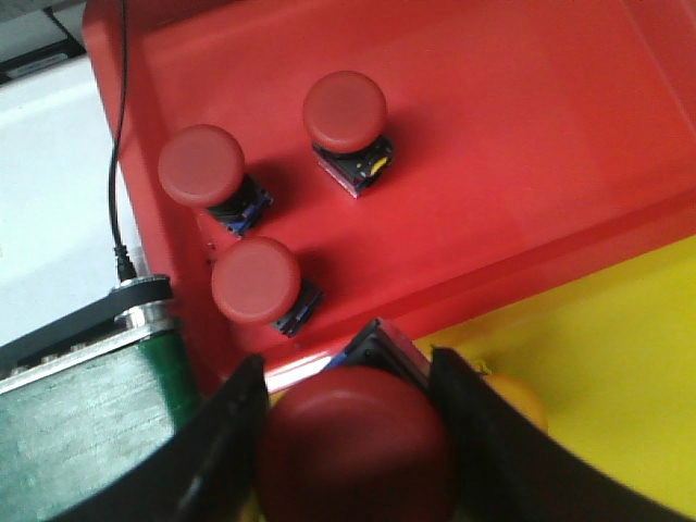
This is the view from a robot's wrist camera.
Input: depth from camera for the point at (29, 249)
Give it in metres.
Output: 0.318
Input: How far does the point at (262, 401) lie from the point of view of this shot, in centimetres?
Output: 10.5
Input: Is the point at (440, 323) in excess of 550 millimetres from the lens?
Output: no
